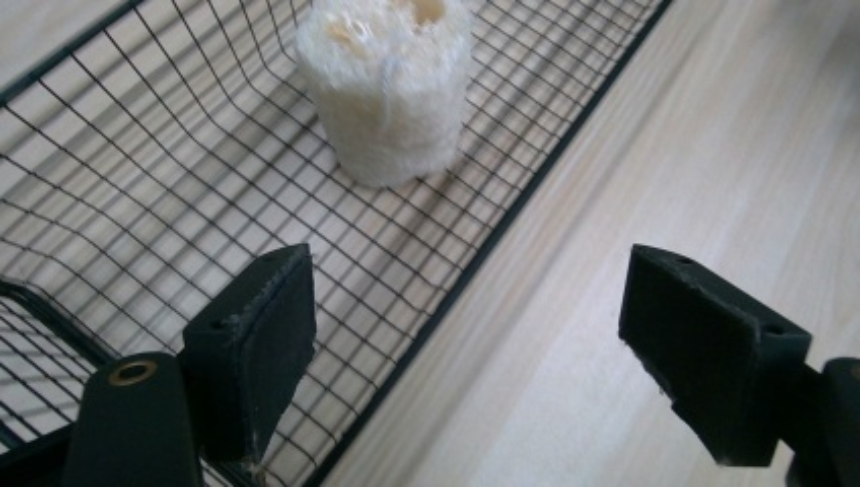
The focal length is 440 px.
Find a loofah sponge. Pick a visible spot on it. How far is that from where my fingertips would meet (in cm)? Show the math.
Where the fingertips would meet: at (467, 273), depth ≈ 11.4 cm
Loofah sponge: at (384, 49), depth ≈ 14.3 cm
Ahead = object depth - fingertip depth = 14.3 - 11.4 = 2.9 cm
Right of the fingertips ≈ -2.4 cm
Down from the fingertips ≈ -7.1 cm
Straight-line distance = √(ahead² + right² + down²) = √(2.9² + (-2.4)² + (-7.1)²) = 8.0 cm
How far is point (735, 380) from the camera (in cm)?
6.7
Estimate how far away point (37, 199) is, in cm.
19.8
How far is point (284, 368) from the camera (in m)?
0.079
